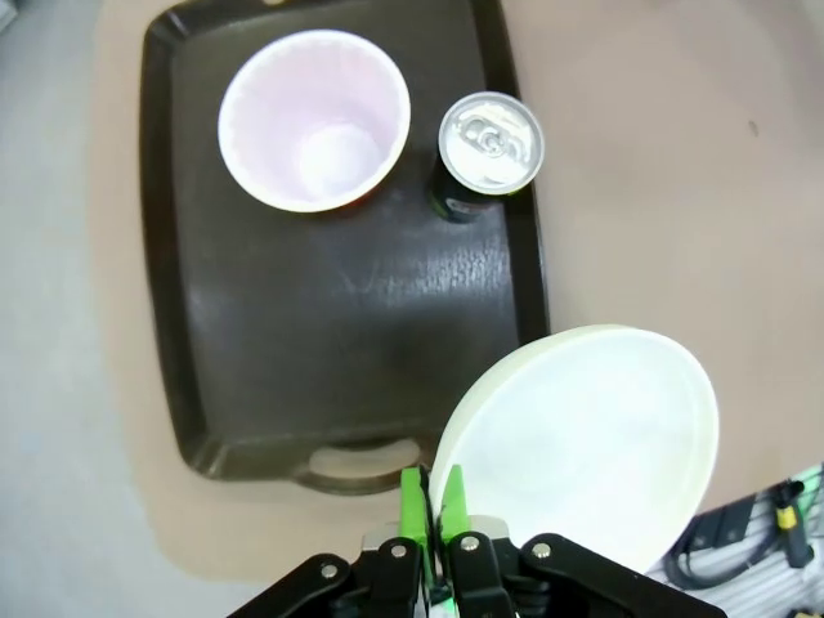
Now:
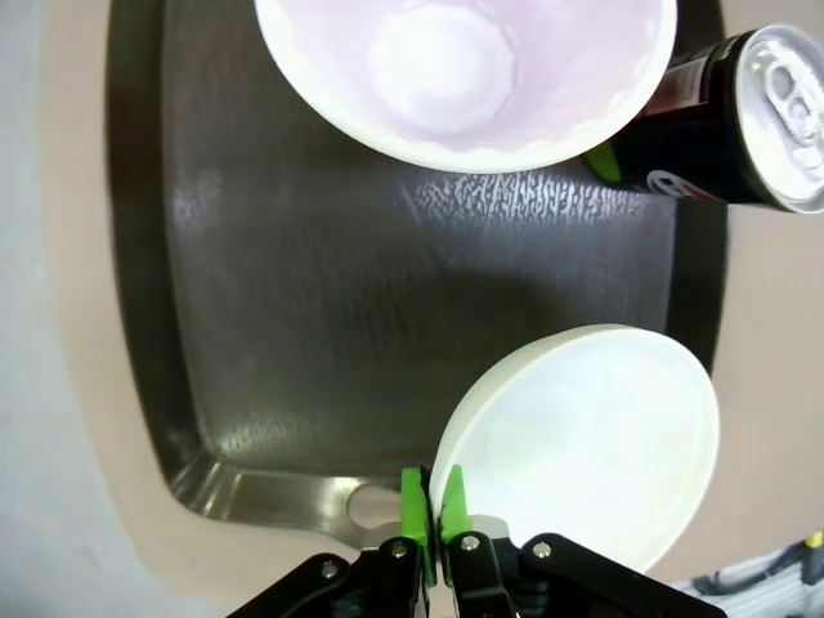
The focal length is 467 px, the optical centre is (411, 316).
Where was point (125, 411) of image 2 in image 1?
[150, 410]
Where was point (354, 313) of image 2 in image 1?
[300, 321]
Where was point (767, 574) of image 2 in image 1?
[749, 565]
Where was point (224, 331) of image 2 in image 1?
[219, 342]
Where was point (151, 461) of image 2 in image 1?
[168, 448]
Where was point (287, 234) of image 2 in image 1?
[256, 275]
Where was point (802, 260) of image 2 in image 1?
[637, 247]
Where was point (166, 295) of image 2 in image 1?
[181, 320]
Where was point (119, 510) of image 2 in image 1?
[141, 497]
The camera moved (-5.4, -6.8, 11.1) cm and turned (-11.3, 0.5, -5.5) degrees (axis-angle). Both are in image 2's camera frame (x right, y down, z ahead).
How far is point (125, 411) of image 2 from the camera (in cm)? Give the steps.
In image 1: (150, 410)
Lens distortion: too large to triangulate
Estimated depth ≈ 23.8 cm
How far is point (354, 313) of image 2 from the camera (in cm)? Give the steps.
In image 1: (300, 321)
Lens distortion: small
Corrected for the turn = (300, 321) rotated by (11.3, -0.5, 5.5) degrees = (298, 217)
Parallax in y = 217 - 313 = -96 px
Pixels from centre = 217 - 316 = -99 px
Depth = (focal length * move down - pixels from centre * move ahead) / parallax = (467 * (-6.8) - (-99) * 11.1) / (-96) = (-3175.6 - (-1098.9)) / (-96) = -2076.7 / (-96) = 21.6 cm
